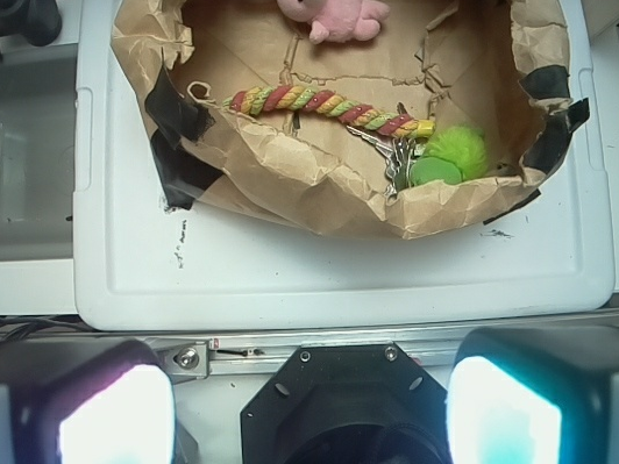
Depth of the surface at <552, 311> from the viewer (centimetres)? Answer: 30.4 cm
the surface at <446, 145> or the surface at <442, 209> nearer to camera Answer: the surface at <442, 209>
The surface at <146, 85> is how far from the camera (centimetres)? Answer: 19.3 cm
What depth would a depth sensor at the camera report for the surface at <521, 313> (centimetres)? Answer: 30.3 cm
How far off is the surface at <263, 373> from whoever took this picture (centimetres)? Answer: 29.8 cm
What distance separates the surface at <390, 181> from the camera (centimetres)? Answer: 29.0 cm
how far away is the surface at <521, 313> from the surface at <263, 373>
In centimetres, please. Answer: 20.9 cm
